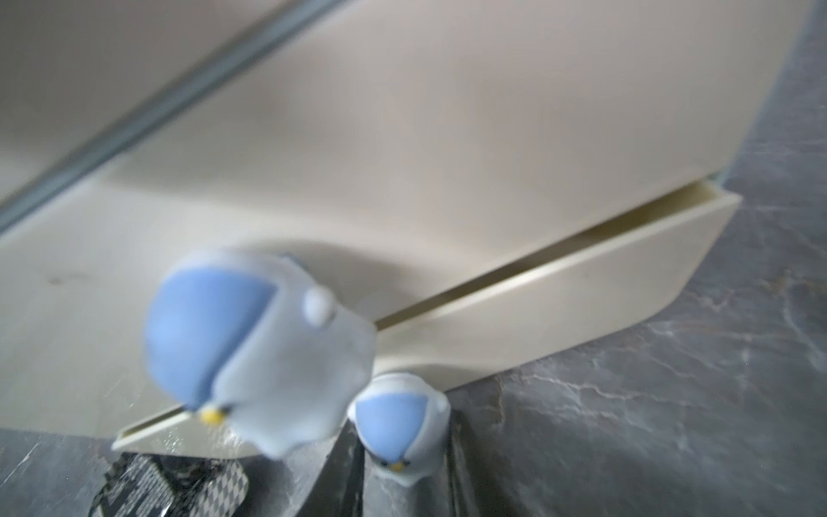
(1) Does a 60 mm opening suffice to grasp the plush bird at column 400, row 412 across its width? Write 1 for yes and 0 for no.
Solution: 1
